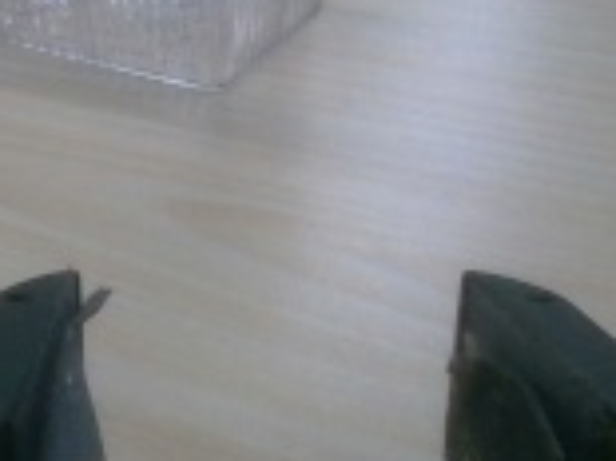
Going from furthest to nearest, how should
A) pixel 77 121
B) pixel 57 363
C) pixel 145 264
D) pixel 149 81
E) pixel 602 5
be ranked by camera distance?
pixel 602 5 > pixel 149 81 > pixel 77 121 > pixel 145 264 > pixel 57 363

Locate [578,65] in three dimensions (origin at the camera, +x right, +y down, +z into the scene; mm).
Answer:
(82, -51, 284)

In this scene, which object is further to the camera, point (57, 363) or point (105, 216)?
point (105, 216)

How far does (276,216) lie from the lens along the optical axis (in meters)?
0.213

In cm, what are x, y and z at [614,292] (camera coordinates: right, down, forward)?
(6.5, 1.4, 19.8)

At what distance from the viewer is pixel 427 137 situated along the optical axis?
245 millimetres

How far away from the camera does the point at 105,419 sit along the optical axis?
0.520 ft

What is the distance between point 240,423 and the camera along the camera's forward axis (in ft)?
0.525

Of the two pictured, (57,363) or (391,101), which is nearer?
(57,363)

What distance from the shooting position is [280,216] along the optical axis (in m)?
0.213

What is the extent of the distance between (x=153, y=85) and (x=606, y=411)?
0.210m

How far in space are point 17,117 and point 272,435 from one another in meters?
0.135

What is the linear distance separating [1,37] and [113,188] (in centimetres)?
9.5

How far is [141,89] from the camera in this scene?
0.853 feet

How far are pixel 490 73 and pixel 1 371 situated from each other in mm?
227

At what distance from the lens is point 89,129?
0.786ft

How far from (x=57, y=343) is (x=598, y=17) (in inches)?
10.73

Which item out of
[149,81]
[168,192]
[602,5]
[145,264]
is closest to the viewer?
[145,264]

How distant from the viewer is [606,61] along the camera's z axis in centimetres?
28.6

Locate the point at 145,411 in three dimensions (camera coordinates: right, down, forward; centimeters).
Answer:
(-3.1, 3.4, 16.1)

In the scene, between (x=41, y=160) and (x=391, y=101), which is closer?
(x=41, y=160)

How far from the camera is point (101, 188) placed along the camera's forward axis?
0.715ft

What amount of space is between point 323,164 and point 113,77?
79 millimetres
